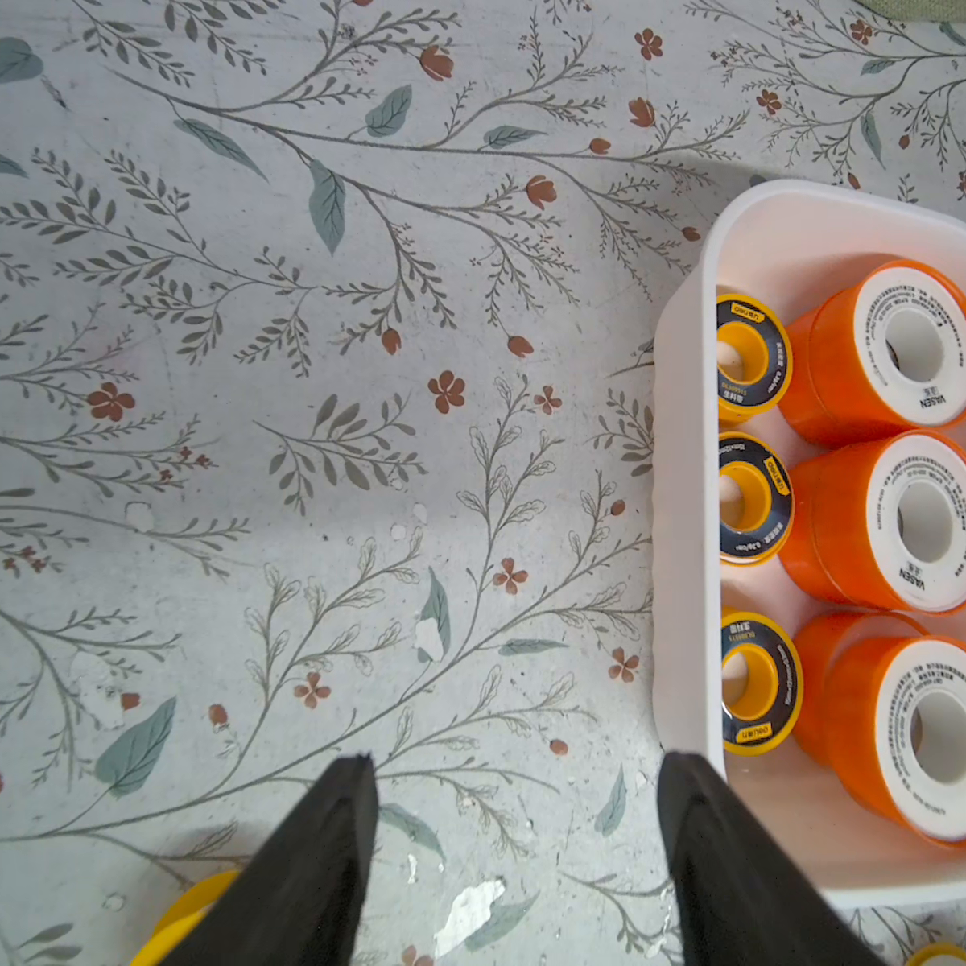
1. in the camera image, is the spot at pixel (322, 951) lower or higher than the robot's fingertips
In the camera image, the spot at pixel (322, 951) appears lower than the robot's fingertips.
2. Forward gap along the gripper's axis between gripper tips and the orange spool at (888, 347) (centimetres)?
Approx. 18.3 centimetres.
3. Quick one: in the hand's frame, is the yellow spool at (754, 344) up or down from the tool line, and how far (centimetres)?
The gripper's vertical error to the yellow spool at (754, 344), expressed in its own frame, is 2.7 centimetres up.
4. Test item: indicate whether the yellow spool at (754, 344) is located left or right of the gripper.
Right.
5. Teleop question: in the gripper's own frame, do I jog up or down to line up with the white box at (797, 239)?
In the gripper's frame, the vertical direction toward the white box at (797, 239) is up.
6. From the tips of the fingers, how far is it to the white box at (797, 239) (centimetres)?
Close to 23.7 centimetres.
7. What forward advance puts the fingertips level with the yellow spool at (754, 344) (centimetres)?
18.8 centimetres more.
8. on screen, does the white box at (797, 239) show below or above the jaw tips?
The white box at (797, 239) appears above the jaw tips in the image.
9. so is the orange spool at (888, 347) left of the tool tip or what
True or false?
false
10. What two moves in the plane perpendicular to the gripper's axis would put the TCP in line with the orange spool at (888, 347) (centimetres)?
It's 16.2 centimetres to the right and 2.7 centimetres up in the gripper's frame.
